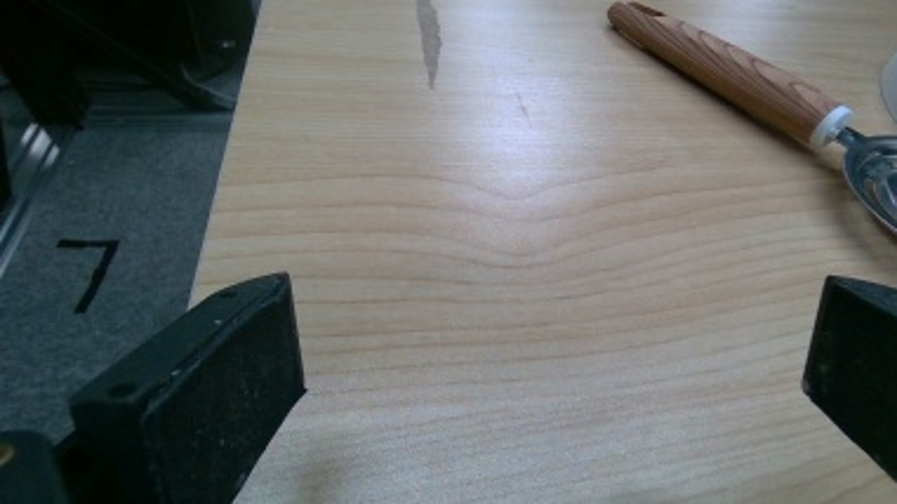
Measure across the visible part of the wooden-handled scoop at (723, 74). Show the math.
Real size ≈ 2.0 cm
Endpoints: (715, 90), (738, 47)
Size in pixels = √((738 − 715)² + (90 − 47)²) = 49 px
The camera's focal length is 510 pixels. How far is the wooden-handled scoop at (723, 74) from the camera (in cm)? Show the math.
Distance = focal length × real size / size in pixels = 510 × 2.0 / 49 = 20.8 cm
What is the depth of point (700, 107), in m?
0.218
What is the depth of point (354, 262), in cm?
14.3
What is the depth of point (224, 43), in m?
1.198
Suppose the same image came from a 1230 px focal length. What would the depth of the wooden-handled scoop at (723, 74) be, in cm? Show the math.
Distance = focal length × real size / size in pixels = 1230 × 2.0 / 49 = 50.2 cm
